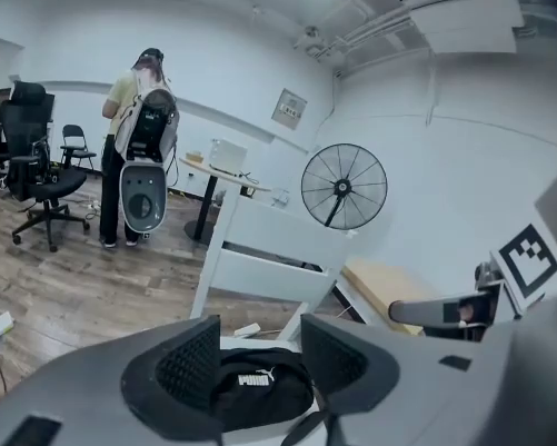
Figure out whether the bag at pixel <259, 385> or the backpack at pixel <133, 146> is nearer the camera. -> bag
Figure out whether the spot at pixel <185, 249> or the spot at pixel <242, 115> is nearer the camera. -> spot at pixel <185, 249>
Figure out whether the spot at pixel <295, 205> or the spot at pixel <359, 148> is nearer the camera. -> spot at pixel <359, 148>
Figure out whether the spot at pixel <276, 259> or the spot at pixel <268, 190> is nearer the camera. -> spot at pixel <268, 190>
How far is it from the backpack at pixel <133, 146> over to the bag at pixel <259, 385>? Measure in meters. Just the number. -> 1.33
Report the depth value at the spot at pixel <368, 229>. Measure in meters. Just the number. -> 1.75
